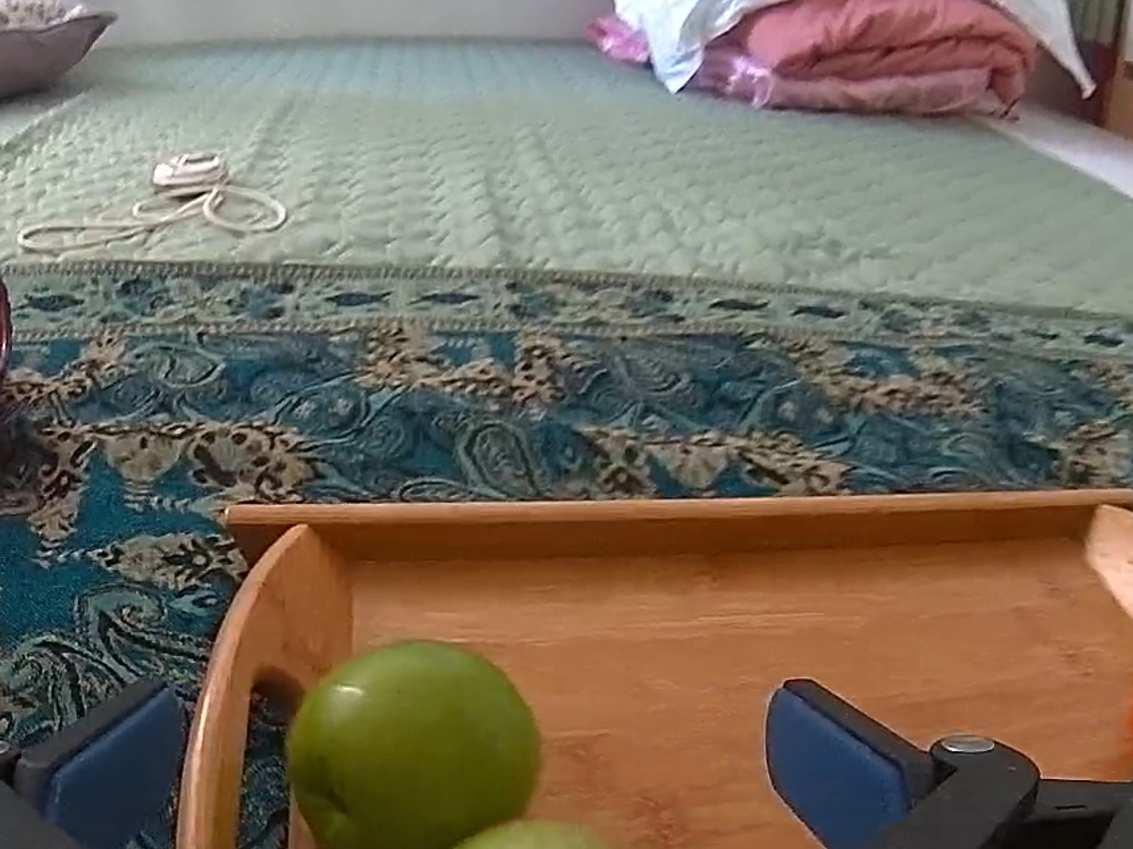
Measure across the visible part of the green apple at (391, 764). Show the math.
True size ~ 5.8 cm
Edge pixels: (305, 821), (513, 685)
Size in pixels = sqrt((513 - 305)**2 + (821 - 685)**2) = 249 px
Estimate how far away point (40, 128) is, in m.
0.942
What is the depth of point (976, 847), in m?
0.074
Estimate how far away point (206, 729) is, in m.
0.224
